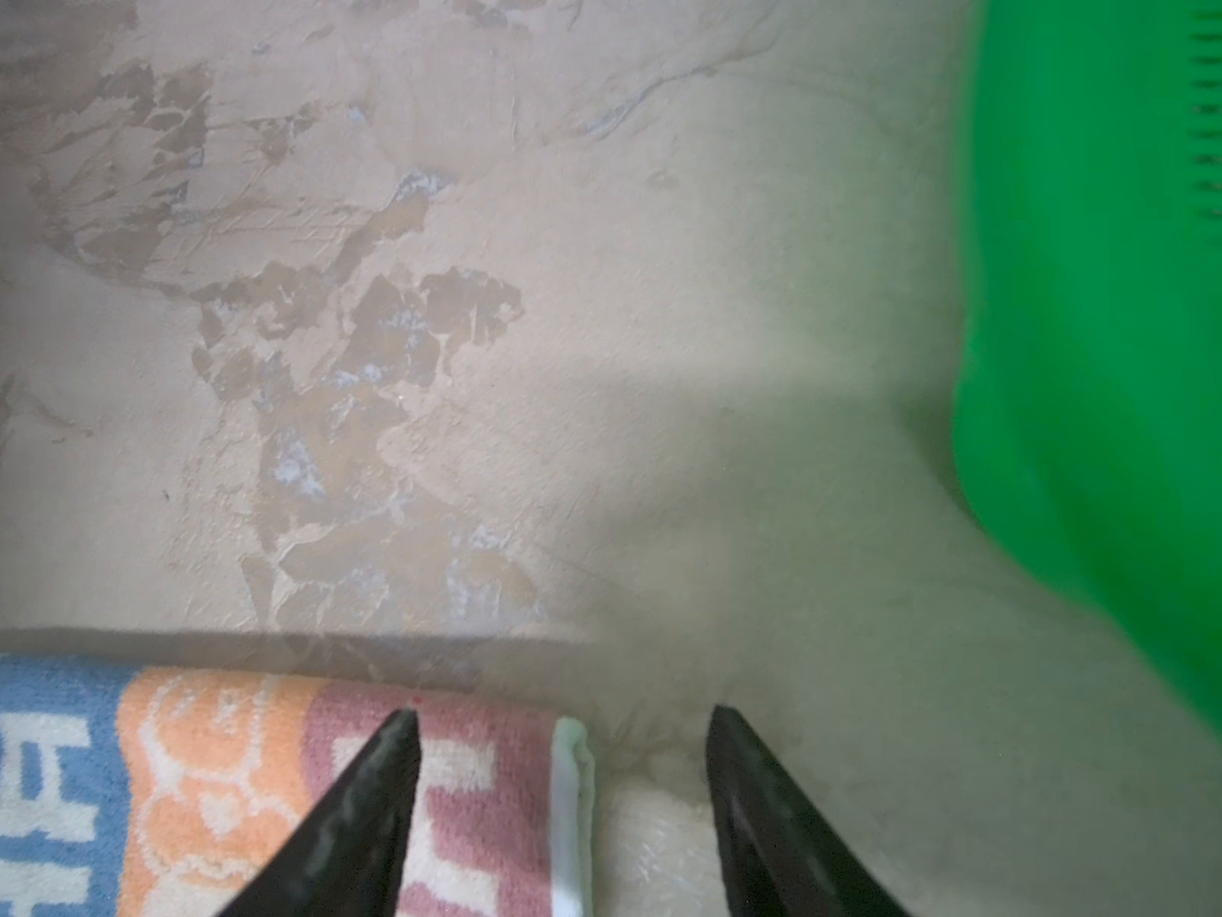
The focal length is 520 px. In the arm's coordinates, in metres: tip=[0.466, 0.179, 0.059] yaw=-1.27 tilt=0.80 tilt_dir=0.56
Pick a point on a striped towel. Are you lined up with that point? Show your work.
Striped towel: pixel (79, 788)
Spot straight below the gripper: (596, 713)
Offset right in the picture ~ -0.148 m
Offset up in the picture ~ -0.021 m
Picture right, in the arm's axes = (cos(yaw), sin(yaw)) = (cos(-1.27), sin(-1.27)) = (0.296, -0.955)
Picture up, in the arm's axes = (-sin(yaw), cos(yaw)) = (0.955, 0.296)
Move = offset right * picture right + offset up * picture up = -0.148 * (0.296, -0.955) + (-0.021) * (0.955, 0.296) = (-0.064, 0.135) m
Target = tip + move = (0.466, 0.179) + (-0.064, 0.135) = (0.402, 0.314) m
Distance to move = sqrt((-0.064)**2 + 0.135**2) = 0.149 m
Lined up (within 0.02 m)? 0.149 >= 0.02, so no
